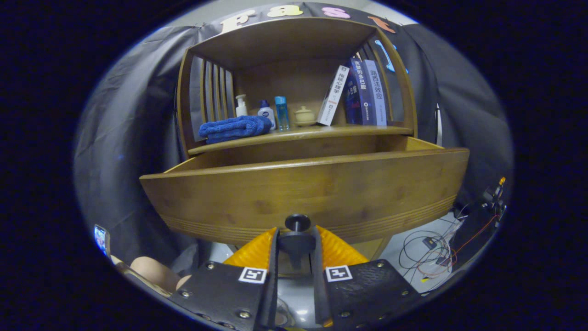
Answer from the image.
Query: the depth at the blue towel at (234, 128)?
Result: Estimated at 32.9 centimetres.
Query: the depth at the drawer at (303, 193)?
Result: Estimated at 15.2 centimetres.
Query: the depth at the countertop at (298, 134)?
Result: Estimated at 27.4 centimetres.
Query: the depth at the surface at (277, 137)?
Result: Estimated at 28.2 centimetres.
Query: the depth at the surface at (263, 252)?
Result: Estimated at 9.6 centimetres.
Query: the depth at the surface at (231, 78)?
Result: Estimated at 49.2 centimetres.
